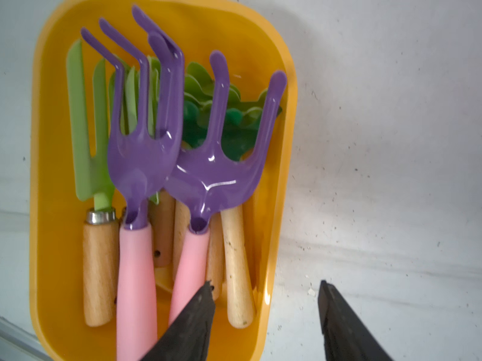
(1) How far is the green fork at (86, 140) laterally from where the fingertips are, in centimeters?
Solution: 11.9 centimeters left.
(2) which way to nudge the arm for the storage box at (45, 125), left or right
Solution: Left.
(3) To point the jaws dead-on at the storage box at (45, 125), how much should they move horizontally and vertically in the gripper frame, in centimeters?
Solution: 14.2 centimeters left / 6.0 centimeters up.
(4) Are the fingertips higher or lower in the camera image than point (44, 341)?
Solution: Higher.
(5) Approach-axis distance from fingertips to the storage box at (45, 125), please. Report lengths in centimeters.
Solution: 6.6 centimeters.
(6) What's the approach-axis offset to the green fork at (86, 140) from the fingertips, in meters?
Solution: 0.065 meters.
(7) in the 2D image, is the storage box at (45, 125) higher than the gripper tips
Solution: Yes.
